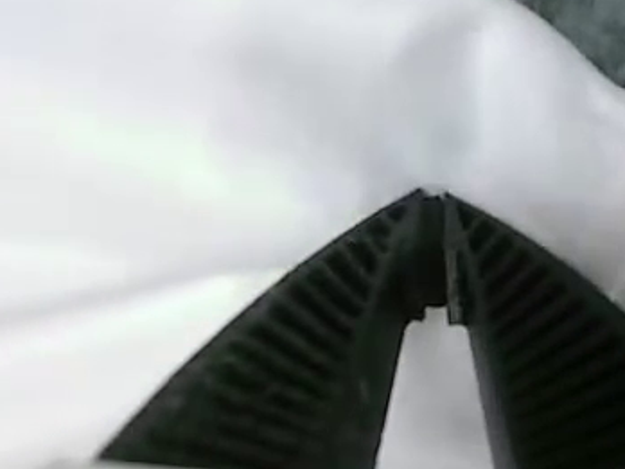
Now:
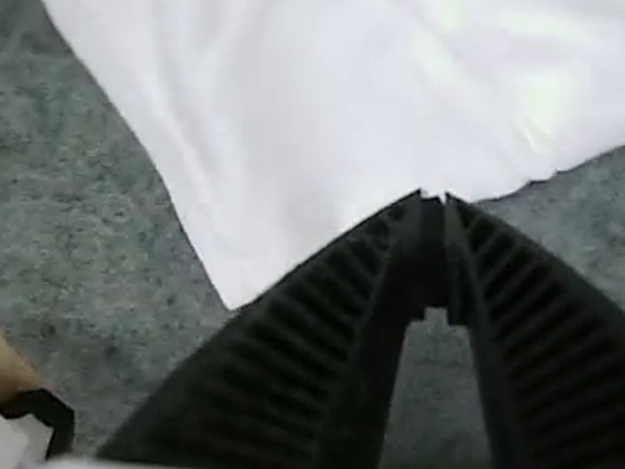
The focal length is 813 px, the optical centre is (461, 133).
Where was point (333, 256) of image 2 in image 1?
on the gripper
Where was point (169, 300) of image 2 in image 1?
out of view
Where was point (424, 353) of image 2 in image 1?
out of view
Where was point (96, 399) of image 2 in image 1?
out of view
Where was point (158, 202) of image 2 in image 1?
out of view
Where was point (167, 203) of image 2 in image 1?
out of view
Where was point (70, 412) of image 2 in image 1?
out of view
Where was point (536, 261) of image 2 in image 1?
on the gripper
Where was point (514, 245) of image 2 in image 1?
on the gripper
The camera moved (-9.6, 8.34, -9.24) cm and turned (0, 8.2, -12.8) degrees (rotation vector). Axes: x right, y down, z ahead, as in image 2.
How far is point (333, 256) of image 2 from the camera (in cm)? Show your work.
Match in image 1: it moves with the camera, so can't triangulate
Depth ~ 11.6 cm
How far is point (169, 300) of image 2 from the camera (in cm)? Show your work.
Match in image 1: out of view, so can't triangulate
Depth ~ 25.5 cm
